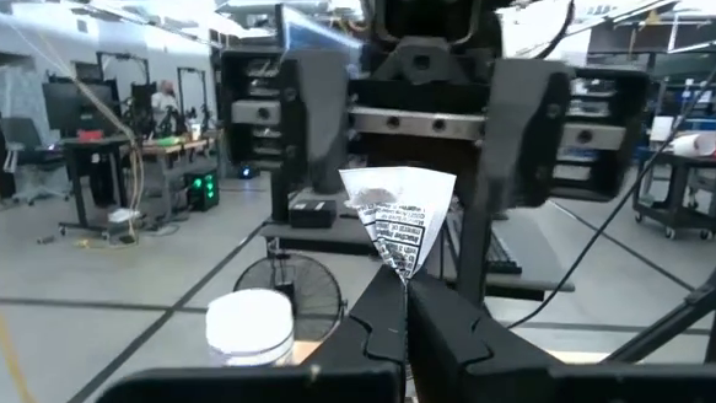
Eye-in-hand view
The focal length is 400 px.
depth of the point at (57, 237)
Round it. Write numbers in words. Three hundred seventy-nine centimetres.
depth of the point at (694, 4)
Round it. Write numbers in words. Four hundred twenty-seven centimetres.
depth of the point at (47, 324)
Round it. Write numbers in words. Two hundred thirty-six centimetres.
